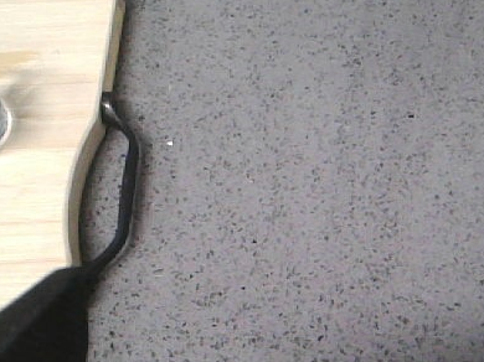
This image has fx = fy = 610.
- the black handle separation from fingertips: 231mm
